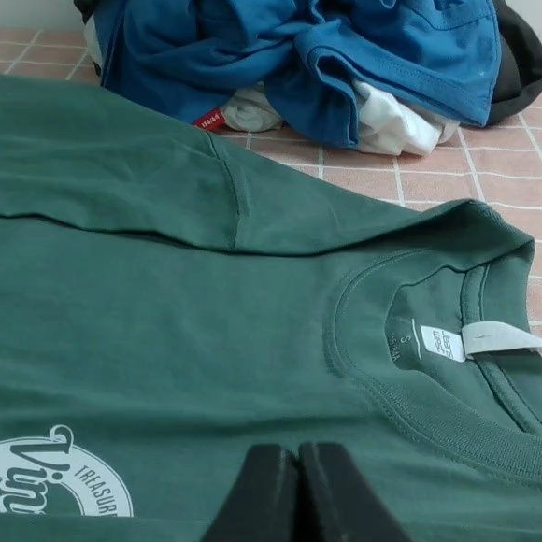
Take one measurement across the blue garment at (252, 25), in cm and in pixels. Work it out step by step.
Actual size ≈ 26.1 cm
Opposite edges: (101, 2), (498, 65)
Size in the image = √((498 − 101)² + (65 − 2)²) = 402 px
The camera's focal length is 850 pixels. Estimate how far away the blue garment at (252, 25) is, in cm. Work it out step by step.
Depth = focal length × actual size ÷ size in the image = 850 × 26.1 ÷ 402 = 55.2 cm
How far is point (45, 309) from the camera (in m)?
0.386
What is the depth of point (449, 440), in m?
0.322
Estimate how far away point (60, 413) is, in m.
0.329
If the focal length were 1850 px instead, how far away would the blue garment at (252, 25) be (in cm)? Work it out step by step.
Depth = focal length × actual size ÷ size in the image = 1850 × 26.1 ÷ 402 = 120.1 cm
